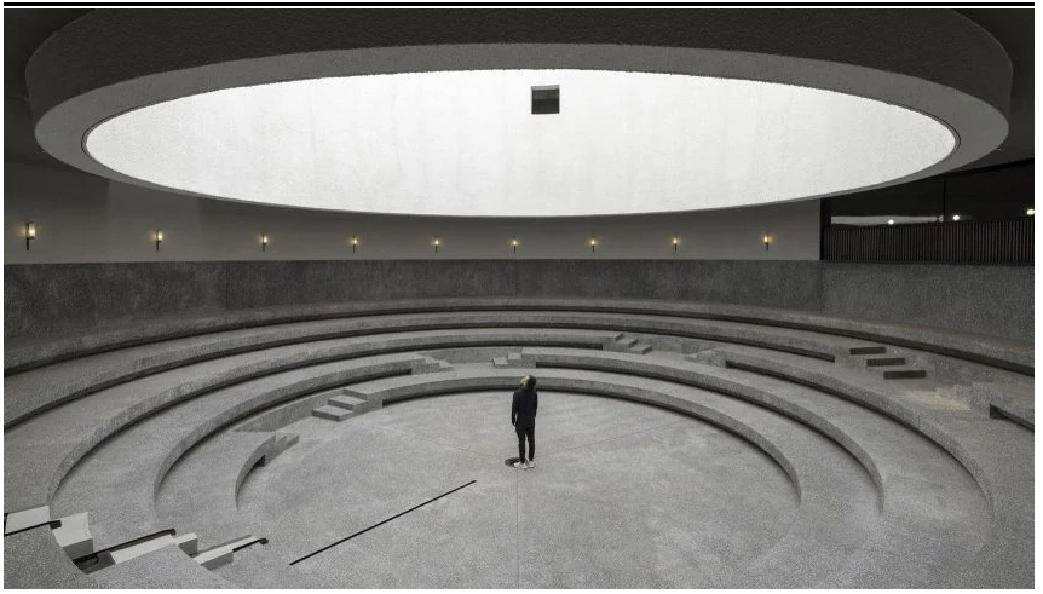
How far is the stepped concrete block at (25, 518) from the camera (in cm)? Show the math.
Opposite edges: (4, 524), (50, 514)
Real span ≈ 38.9 cm
Apparent span = √((50 - 4)² + (524 - 514)²) = 47 px
Focal length ≈ 600 px
Distance = focal length × real span / apparent span = 600 × 38.9 / 47 = 496.6 cm
